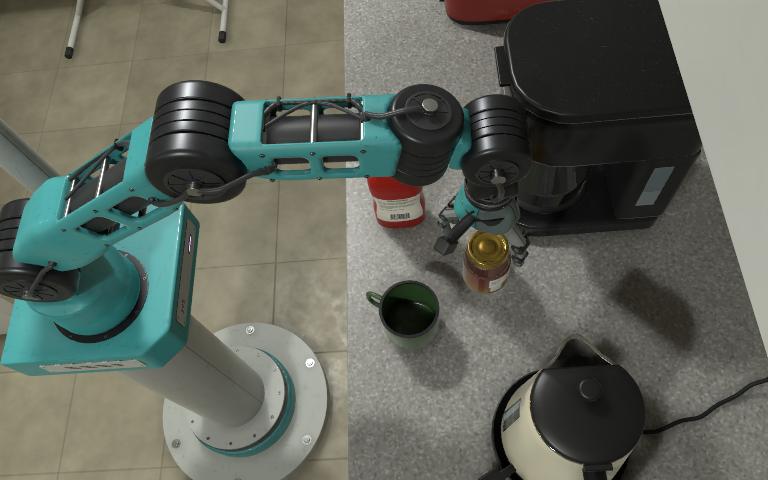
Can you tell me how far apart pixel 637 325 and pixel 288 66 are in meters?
1.82

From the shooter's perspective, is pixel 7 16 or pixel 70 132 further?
pixel 7 16

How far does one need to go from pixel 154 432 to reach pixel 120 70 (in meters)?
1.42

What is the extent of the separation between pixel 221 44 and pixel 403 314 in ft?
6.15

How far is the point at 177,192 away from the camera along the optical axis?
25.53 inches

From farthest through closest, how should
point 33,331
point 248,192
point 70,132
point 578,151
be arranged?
1. point 70,132
2. point 248,192
3. point 33,331
4. point 578,151

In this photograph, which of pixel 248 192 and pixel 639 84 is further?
pixel 248 192

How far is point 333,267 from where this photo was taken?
6.617 feet

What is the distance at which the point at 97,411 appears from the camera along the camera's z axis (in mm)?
1890

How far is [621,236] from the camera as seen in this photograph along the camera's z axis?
986mm

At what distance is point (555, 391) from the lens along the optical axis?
67.8 centimetres

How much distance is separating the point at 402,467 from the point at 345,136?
0.48 meters

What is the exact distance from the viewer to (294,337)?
6.168ft

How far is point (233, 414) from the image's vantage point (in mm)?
1585

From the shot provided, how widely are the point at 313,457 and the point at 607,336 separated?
109.9cm

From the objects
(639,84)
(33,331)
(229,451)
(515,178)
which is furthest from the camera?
(229,451)

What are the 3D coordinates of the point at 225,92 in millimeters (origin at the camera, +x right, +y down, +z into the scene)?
(-159, -148, 638)

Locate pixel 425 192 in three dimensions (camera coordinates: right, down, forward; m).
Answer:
(0.069, -0.079, 1.055)

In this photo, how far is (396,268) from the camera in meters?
1.00

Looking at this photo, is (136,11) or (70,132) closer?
(70,132)

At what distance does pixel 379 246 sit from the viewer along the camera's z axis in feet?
3.35

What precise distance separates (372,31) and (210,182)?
0.70 m

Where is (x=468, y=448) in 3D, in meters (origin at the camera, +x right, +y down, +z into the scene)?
(0.116, 0.286, 0.873)
